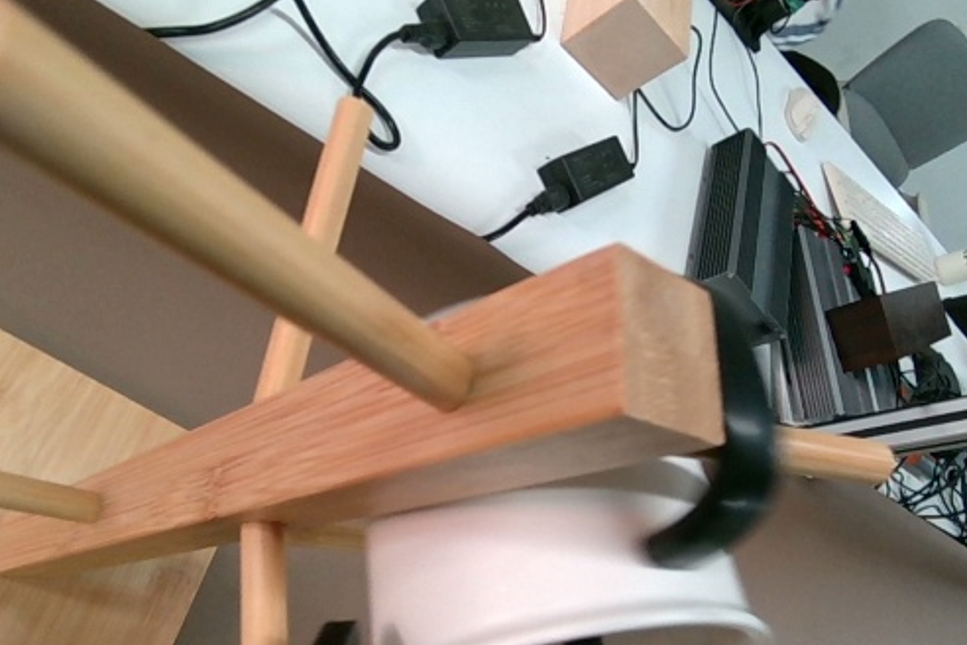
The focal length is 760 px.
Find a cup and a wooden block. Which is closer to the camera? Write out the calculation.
Cup: at (490, 581), depth ≈ 13.6 cm
Wooden block: at (629, 4), depth ≈ 71.9 cm
Compare the depths: 13.6 < 71.9
Closer to the camera: cup
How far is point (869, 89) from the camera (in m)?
1.904
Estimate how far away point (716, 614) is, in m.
0.138
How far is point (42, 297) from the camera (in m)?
0.360
